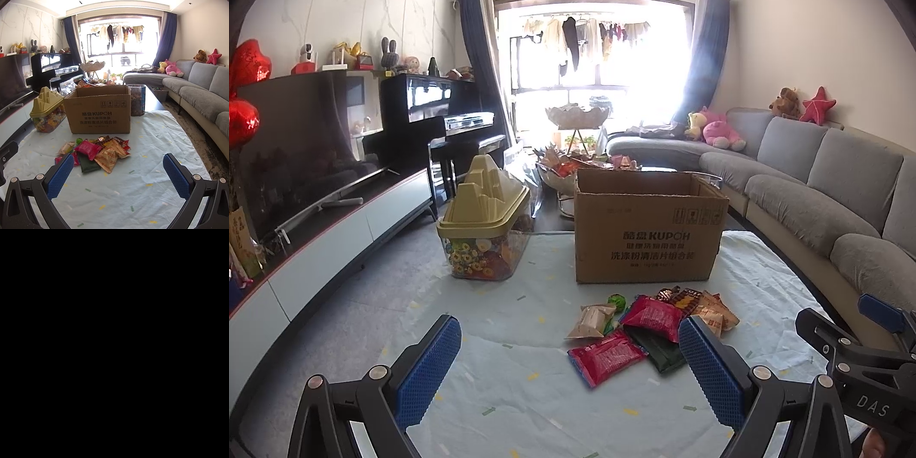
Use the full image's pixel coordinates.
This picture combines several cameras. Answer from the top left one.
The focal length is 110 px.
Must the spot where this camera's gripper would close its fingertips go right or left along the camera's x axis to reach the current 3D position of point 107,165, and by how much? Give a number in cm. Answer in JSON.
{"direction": "left", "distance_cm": 2.3}

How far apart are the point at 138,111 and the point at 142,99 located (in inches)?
2.45

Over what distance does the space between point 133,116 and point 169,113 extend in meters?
0.20

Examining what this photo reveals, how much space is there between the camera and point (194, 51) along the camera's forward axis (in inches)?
63.06

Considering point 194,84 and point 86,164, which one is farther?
point 194,84

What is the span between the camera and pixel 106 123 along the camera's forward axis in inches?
14.75

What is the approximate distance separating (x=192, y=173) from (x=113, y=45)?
3.52m

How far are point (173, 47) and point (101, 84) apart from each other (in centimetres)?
270.9

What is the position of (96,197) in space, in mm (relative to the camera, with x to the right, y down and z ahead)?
(-42, 181, 185)

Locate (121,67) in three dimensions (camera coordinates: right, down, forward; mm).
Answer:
(245, -1886, 4088)

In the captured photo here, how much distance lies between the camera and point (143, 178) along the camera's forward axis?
222mm

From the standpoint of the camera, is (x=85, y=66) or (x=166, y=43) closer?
(x=85, y=66)

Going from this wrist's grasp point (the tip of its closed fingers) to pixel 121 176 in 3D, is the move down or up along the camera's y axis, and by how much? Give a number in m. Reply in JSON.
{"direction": "down", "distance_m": 0.107}

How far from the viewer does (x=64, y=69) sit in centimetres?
177.9

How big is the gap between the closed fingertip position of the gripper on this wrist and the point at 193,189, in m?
0.10

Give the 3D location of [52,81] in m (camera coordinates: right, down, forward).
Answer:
(-1.260, -0.691, 1.885)

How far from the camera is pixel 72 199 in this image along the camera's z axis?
0.572 feet

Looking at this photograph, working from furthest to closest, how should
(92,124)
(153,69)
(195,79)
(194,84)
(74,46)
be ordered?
(74,46) → (153,69) → (195,79) → (194,84) → (92,124)

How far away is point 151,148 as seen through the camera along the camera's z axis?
0.32 metres

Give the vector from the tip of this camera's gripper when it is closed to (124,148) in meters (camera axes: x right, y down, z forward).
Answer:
(0.023, 0.058, 0.191)

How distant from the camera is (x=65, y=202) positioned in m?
0.17

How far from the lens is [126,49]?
12.196 ft

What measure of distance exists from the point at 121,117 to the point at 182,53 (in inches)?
117.42

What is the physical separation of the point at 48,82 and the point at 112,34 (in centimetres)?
240.6

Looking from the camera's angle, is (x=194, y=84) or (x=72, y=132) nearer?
(x=72, y=132)

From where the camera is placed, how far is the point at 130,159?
284 millimetres

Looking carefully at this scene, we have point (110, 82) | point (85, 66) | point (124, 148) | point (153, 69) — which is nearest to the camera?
point (124, 148)
